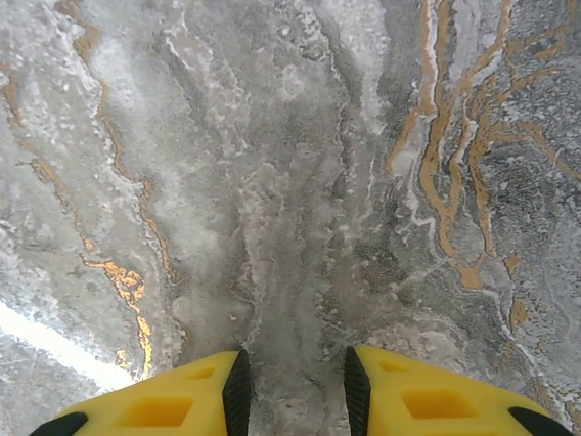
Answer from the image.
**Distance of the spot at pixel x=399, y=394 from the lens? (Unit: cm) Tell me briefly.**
Roughly 6.8 cm.

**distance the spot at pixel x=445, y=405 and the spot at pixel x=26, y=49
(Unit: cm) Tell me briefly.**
approx 10.8 cm

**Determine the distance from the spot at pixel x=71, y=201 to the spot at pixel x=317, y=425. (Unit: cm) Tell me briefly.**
Roughly 7.8 cm.

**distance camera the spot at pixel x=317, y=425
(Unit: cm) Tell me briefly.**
The camera is 9.7 cm from the spot at pixel x=317, y=425.

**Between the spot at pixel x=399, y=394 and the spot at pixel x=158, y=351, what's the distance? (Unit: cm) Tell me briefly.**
They're about 5.5 cm apart.

